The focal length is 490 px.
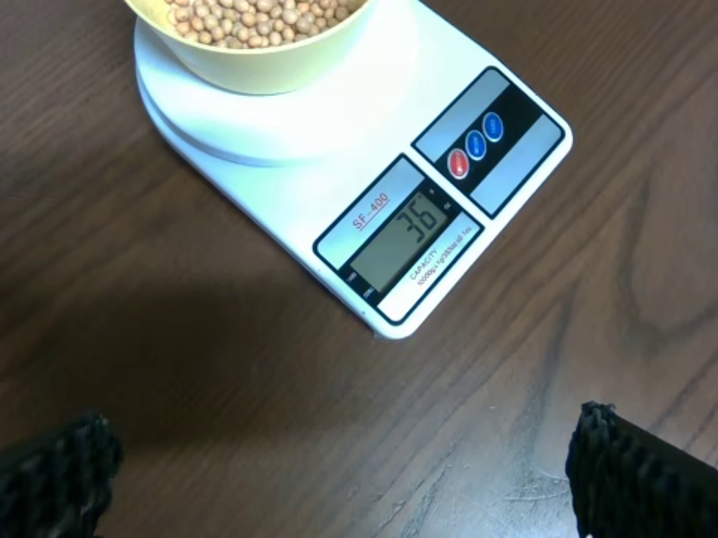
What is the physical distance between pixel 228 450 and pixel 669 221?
25.5 centimetres

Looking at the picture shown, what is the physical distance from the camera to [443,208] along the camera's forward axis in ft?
0.783

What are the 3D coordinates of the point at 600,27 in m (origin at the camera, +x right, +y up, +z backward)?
(0.147, 0.148, -0.298)

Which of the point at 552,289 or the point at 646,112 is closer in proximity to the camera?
the point at 552,289

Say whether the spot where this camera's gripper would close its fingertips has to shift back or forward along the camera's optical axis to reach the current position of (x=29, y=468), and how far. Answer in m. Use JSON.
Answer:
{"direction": "back", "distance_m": 0.023}

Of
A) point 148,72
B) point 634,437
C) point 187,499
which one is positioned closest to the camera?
point 634,437

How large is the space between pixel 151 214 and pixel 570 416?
9.03 inches

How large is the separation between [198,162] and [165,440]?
0.133m

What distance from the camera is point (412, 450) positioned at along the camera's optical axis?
8.78 inches

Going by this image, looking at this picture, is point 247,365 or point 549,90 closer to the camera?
point 247,365

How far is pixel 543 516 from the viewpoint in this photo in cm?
21.9

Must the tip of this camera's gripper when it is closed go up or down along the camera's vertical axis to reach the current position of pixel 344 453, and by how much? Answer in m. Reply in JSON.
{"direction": "down", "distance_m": 0.050}

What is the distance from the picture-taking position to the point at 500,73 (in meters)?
0.258

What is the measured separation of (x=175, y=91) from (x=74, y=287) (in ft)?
0.355

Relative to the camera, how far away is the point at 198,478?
8.42 inches

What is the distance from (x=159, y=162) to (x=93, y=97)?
2.21 inches

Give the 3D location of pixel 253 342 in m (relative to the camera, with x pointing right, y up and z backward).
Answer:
(-0.051, -0.035, -0.232)

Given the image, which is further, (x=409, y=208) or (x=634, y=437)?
(x=409, y=208)

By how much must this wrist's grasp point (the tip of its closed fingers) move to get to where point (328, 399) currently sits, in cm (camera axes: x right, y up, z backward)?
(-1.1, -2.7, -13.2)

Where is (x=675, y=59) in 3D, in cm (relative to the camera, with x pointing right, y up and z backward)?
(19.0, 12.7, -29.4)

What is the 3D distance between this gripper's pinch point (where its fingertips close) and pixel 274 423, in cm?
13.7

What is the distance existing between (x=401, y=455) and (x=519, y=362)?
2.85 inches

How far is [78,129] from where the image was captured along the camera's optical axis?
258mm

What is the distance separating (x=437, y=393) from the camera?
231mm

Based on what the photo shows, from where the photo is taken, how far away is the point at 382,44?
24.5 centimetres

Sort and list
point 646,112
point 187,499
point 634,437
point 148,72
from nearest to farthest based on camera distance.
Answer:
1. point 634,437
2. point 187,499
3. point 148,72
4. point 646,112

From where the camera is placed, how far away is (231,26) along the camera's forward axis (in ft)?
0.727
